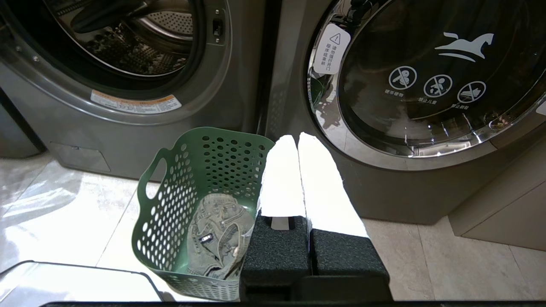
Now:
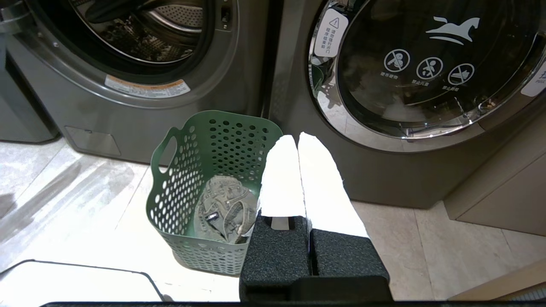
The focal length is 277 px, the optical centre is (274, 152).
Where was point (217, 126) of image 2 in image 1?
[211, 143]
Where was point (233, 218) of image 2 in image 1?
[228, 240]
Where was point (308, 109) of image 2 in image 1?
[306, 124]
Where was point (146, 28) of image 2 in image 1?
[137, 36]
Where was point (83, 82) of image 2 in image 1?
[67, 98]
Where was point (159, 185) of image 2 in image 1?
[147, 212]
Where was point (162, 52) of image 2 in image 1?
[153, 61]
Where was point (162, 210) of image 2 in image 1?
[151, 238]
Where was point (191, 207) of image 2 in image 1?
[184, 228]
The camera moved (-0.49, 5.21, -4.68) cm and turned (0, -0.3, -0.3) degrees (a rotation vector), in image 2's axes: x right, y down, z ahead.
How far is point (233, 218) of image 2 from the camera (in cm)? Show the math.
Match in image 1: (228, 240)
Lens distortion: small
Corrected for the turn = (228, 240) rotated by (0, 0.3, 0.3) degrees = (229, 240)
Parallax in y = 240 − 218 = 22 px
Pixels from centre = 240 − 152 = 88 px
Depth = (focal length × move down − pixels from centre × move ahead) / parallax = (277 × 5.21 − 88 × (-4.68)) / 22 = (1443.17 − (-411.84)) / 22 = 1855.01 / 22 = 84.3 cm
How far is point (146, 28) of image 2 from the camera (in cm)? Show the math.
Match in image 1: (137, 36)
Lens distortion: small
Corrected for the turn = (137, 36) rotated by (0, 0.3, 0.3) degrees = (139, 36)
Parallax in y = 36 − 28 = 8 px, too small to triangulate
Depth ≈ 108.8 cm
